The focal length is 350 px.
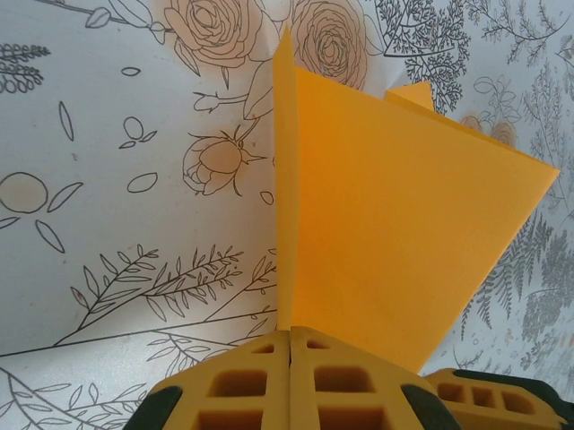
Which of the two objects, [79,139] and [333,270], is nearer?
[79,139]

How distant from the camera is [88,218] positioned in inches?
3.41

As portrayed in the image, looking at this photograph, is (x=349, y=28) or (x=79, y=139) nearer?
(x=79, y=139)

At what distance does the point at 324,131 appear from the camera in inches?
4.36

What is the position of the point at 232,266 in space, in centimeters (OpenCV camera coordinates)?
(-1.6, 1.7, 11.4)

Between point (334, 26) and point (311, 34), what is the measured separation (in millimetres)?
10

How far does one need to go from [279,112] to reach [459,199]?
64 millimetres

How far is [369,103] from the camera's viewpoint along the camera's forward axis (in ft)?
0.357

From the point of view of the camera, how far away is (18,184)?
0.077 m

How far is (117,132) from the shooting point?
87 mm

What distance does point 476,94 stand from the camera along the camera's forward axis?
0.592 feet

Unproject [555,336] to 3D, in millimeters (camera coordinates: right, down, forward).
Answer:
(286, 128, 367)

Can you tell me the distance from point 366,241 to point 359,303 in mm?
21

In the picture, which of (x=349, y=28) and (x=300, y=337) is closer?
(x=300, y=337)

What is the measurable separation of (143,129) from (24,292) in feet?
0.156

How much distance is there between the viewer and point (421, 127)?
11.0cm

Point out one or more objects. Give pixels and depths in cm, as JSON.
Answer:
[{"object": "orange paper plane", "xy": [395, 225], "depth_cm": 11.4}]

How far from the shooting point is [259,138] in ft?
0.362
